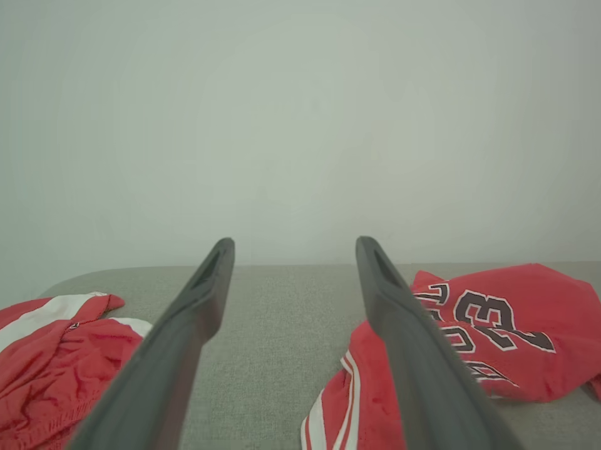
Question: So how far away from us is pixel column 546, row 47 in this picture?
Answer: Roughly 22.7 inches.

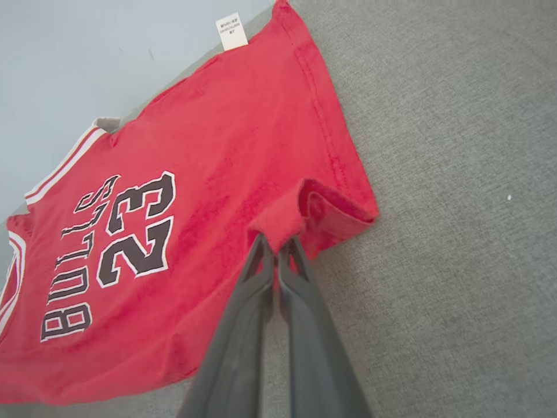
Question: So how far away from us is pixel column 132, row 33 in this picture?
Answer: Roughly 19.1 inches.

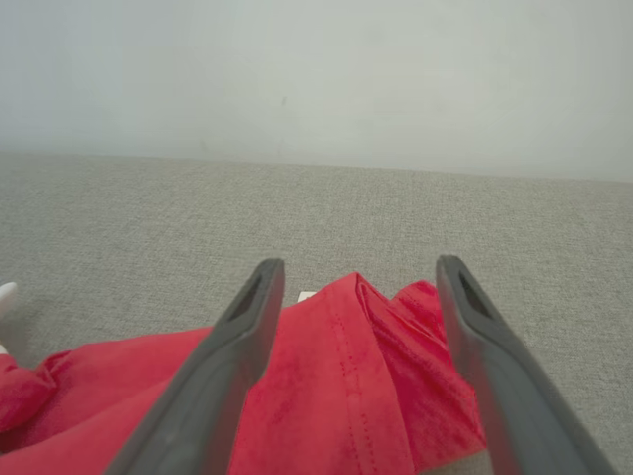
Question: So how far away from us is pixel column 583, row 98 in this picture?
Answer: Roughly 14.9 inches.

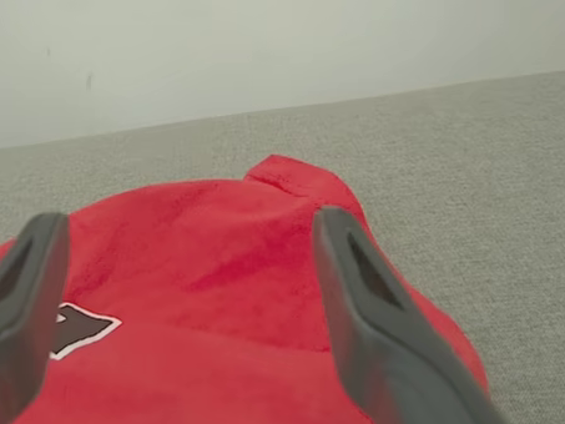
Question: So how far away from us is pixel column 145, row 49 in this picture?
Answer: Roughly 23.4 inches.

